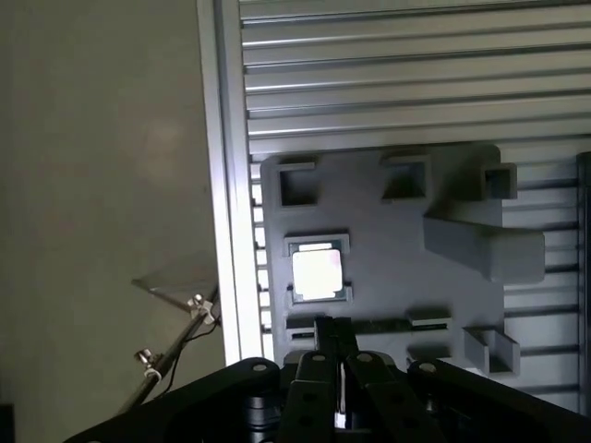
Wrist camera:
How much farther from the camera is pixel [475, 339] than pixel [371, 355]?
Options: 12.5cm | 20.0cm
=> 20.0cm
